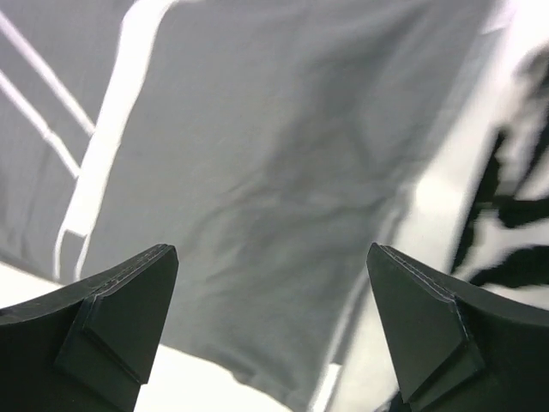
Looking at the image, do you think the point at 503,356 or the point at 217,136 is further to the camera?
the point at 217,136

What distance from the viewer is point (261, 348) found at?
399 millimetres

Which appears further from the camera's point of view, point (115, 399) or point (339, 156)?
point (339, 156)

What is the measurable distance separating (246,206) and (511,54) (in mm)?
308

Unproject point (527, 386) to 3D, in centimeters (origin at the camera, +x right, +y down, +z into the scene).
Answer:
(4.6, 3.3, 6.1)

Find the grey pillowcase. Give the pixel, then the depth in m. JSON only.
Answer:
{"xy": [257, 146], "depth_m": 0.341}

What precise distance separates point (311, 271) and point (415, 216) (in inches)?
5.10

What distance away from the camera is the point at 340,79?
0.34 m

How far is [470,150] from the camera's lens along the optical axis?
35.3 cm

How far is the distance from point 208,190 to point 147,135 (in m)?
0.09

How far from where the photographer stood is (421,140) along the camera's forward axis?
356mm

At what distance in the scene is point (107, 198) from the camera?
349mm

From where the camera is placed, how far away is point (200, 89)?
339 mm

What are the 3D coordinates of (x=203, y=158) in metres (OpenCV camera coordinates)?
(-0.070, -0.047, 0.345)

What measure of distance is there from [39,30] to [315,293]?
406 mm

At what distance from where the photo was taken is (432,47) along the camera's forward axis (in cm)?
33.6

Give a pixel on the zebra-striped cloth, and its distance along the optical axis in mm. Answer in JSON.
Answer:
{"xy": [515, 215], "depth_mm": 304}

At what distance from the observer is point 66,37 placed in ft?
1.13

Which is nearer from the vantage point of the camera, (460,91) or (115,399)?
(115,399)
